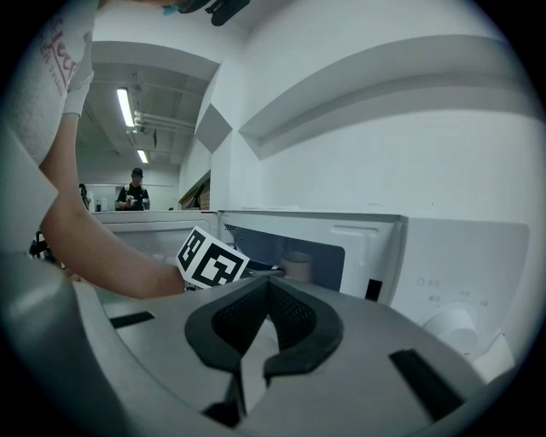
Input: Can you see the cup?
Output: yes
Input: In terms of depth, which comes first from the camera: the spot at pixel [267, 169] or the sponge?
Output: no sponge visible
